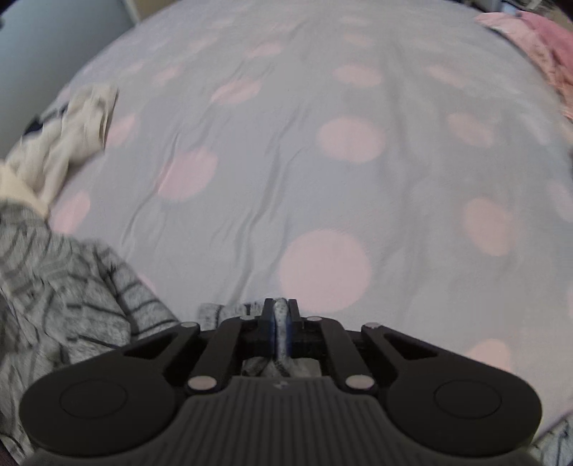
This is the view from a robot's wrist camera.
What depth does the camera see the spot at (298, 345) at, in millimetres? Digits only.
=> 86
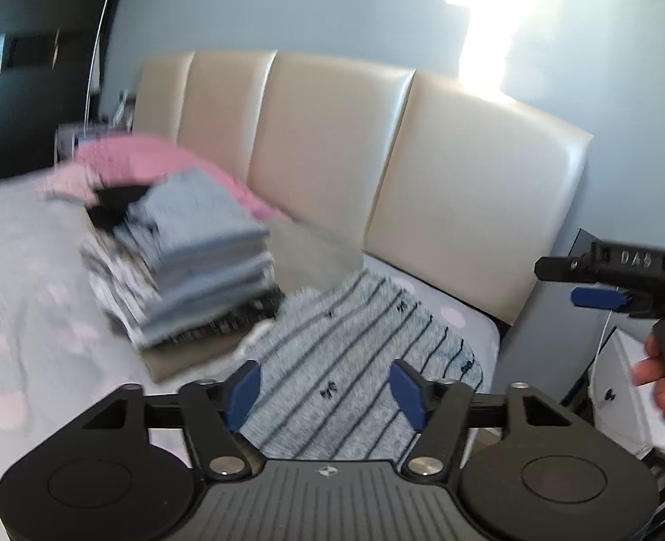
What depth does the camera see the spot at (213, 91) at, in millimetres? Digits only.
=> 1101
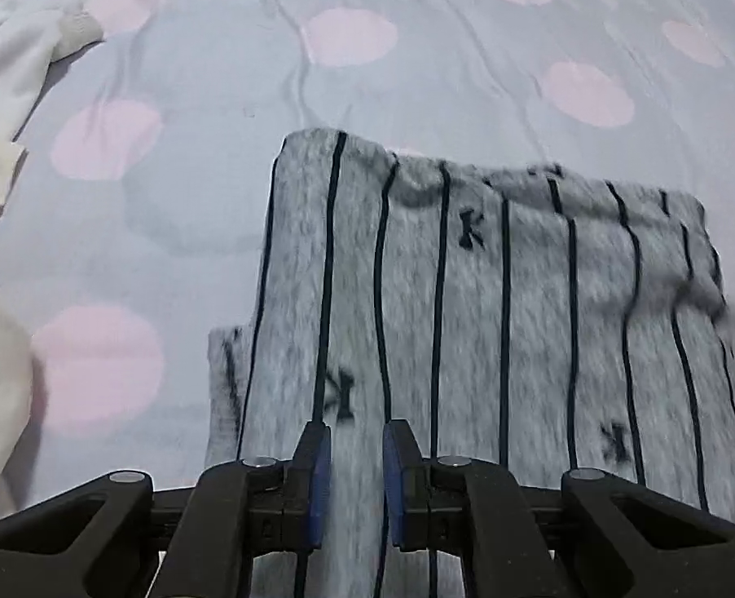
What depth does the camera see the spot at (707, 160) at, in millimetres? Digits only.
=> 379
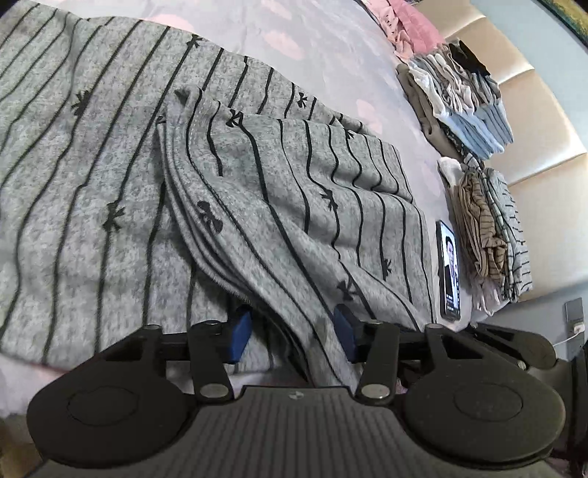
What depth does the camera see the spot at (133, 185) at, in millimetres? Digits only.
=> 133
